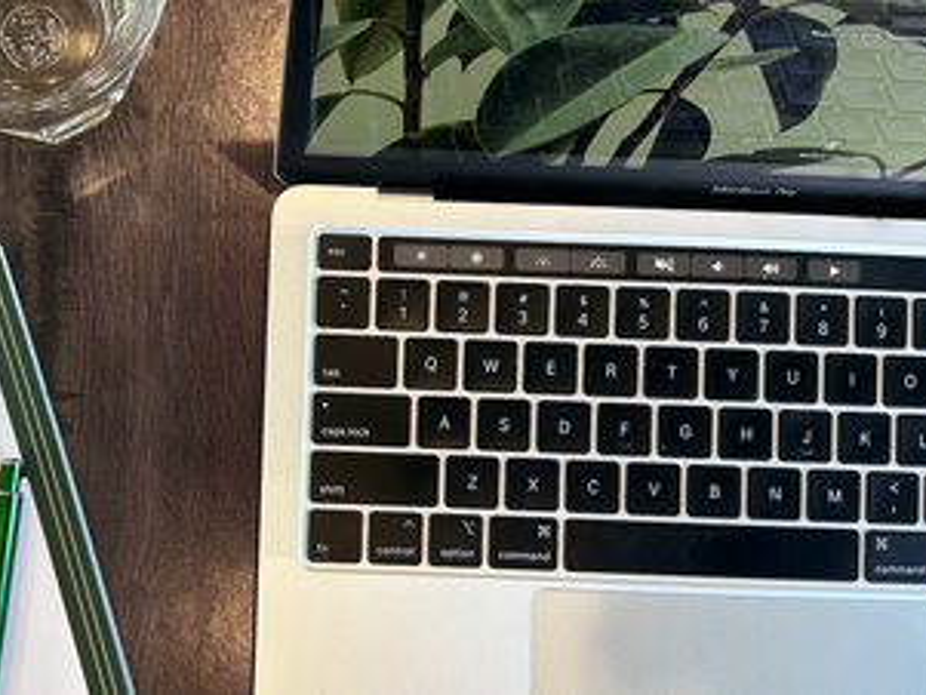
Input: please estimate depth for the black key at pixel (712, 552)
Output: Around 381mm.
Input: Camera-to-pixel (13, 407) range?
Output: Around 399mm.
Input: Kindly provide the distance between the black key at pixel (712, 552) and pixel (13, 407).
Output: Around 229mm.
